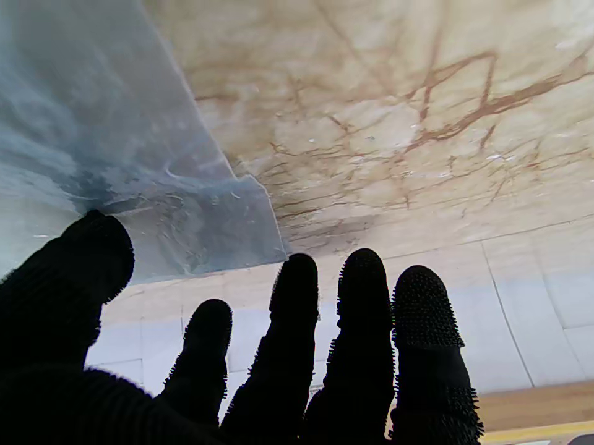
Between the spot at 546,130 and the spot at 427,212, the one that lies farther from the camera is the spot at 427,212.
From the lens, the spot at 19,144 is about 6.7 centimetres away.
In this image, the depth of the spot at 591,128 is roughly 10.1 centimetres.
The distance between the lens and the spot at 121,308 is 28.9 centimetres.
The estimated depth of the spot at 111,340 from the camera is 37.2 centimetres.
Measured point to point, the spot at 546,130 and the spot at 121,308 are 31.3 centimetres apart.
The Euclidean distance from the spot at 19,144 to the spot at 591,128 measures 14.4 centimetres.
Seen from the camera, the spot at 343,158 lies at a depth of 9.5 centimetres.
